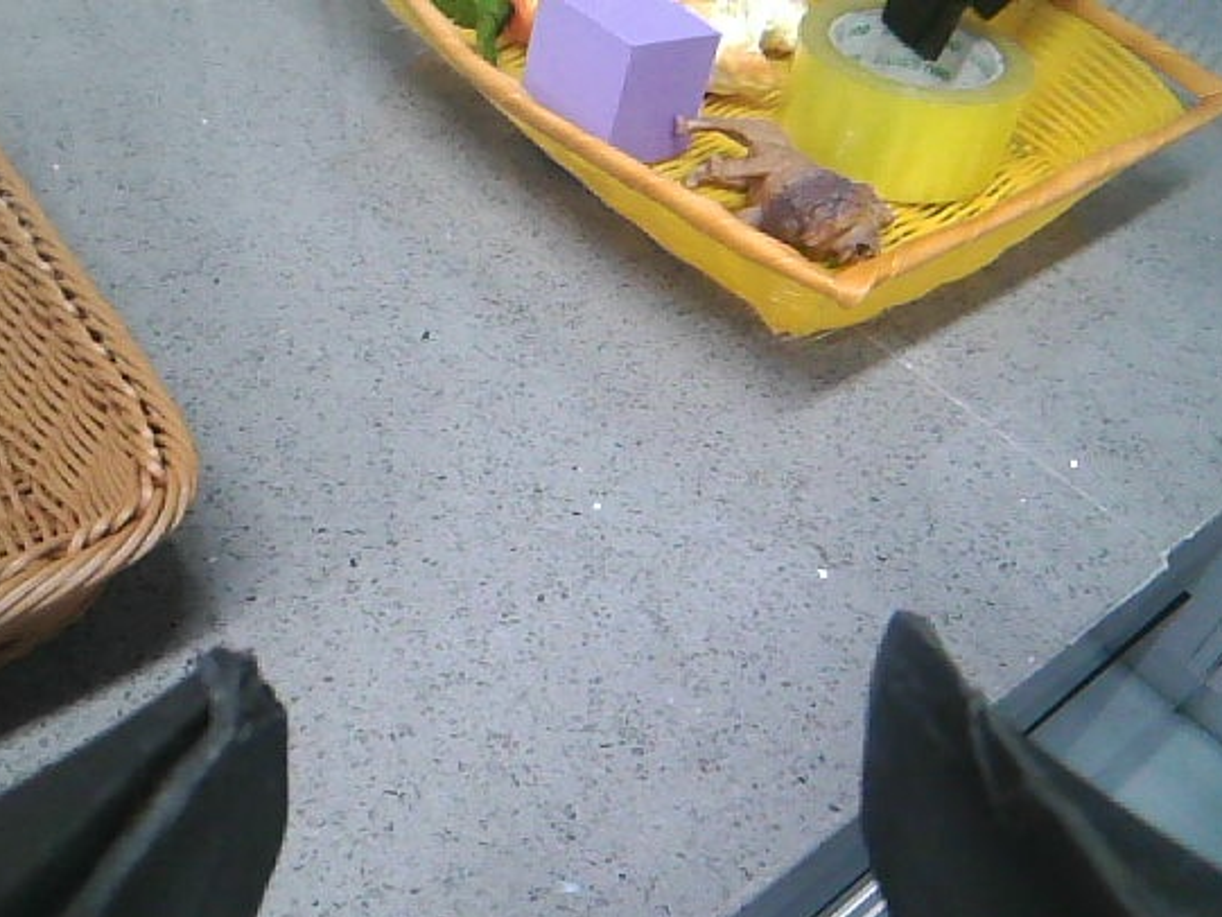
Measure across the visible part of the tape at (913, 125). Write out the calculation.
True size ≈ 10.3 cm
Edge pixels: (791, 76), (1014, 128)
Size in pixels = √((1014 − 791)² + (128 − 76)²) = 229 px
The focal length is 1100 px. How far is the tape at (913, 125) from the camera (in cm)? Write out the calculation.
Distance = focal length × true size ÷ size in pixels = 1100 × 10.3 ÷ 229 = 49.5 cm
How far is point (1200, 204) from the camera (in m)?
0.552
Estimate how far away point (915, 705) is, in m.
0.105
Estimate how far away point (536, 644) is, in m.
0.343
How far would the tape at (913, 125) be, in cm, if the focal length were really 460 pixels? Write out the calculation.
Distance = focal length × true size ÷ size in pixels = 460 × 10.3 ÷ 229 = 20.7 cm
